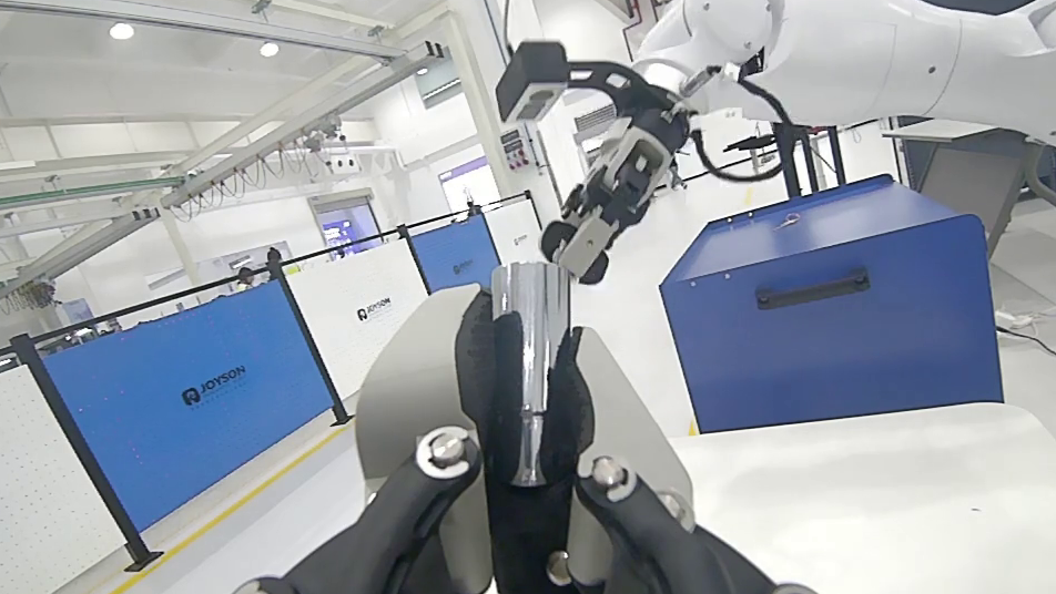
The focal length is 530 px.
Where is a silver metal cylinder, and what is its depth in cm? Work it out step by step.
Location: (528, 290)
Opposite edges: (530, 263), (530, 485)
Size in pixels = 485 - 263 = 222 px
Real size ≈ 5.0 cm
Depth = focal length × real size / size in pixels = 530 × 5.0 / 222 = 11.9 cm
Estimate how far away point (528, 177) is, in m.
6.25
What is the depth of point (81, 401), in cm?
239.6
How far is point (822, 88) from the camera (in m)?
0.42
